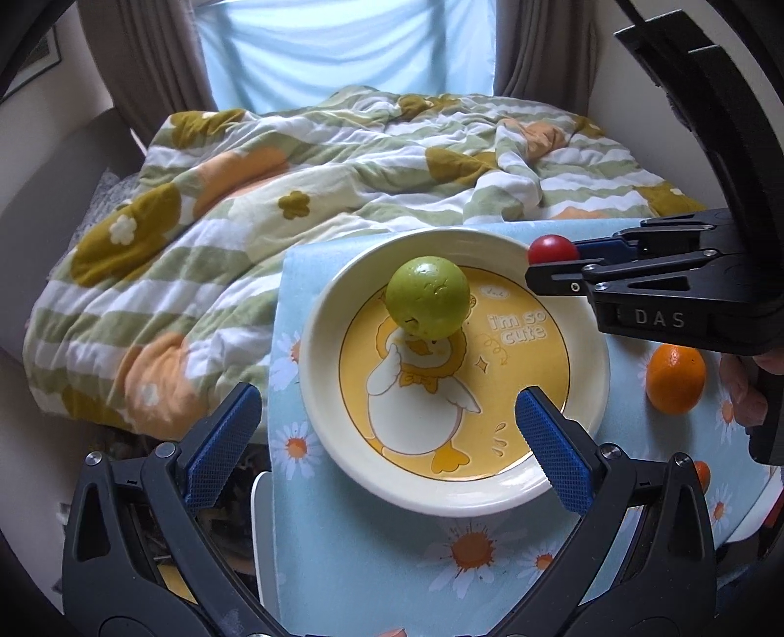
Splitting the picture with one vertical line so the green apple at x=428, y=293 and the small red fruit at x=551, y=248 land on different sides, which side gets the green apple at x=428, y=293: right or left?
left

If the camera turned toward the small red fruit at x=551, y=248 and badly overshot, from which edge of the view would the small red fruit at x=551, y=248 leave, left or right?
left

